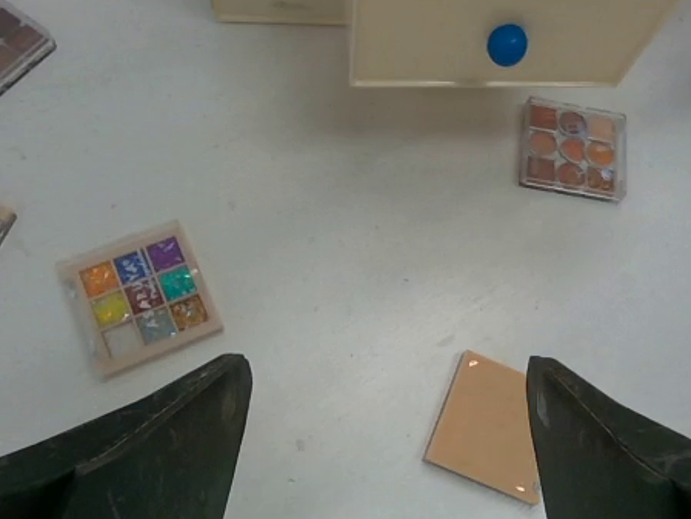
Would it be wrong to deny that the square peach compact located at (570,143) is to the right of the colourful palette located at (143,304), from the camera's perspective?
yes
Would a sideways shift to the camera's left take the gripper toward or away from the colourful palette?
toward
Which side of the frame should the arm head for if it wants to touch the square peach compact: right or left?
right
